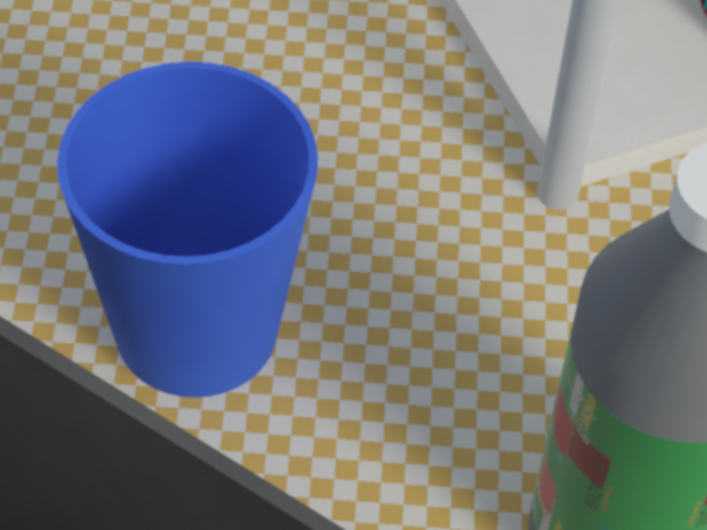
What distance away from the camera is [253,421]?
2.344ft

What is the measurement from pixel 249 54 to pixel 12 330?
31.3 centimetres

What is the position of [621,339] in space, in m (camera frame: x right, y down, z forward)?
(0.077, 0.021, 0.564)

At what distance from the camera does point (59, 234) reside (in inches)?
29.97

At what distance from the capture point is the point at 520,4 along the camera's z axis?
824mm

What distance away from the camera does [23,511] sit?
615mm

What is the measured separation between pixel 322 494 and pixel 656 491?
0.14 meters

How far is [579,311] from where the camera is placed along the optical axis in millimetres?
581

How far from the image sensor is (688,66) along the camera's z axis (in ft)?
2.65

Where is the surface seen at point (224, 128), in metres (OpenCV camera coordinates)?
(-0.046, -0.049, 0.698)

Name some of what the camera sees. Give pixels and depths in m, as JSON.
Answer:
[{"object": "bottle", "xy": [669, 389], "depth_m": 0.561}, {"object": "cup", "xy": [190, 197], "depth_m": 0.724}]

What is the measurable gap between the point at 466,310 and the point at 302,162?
0.11 metres

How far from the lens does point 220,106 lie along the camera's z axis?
2.267 ft

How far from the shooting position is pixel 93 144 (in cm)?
67.8
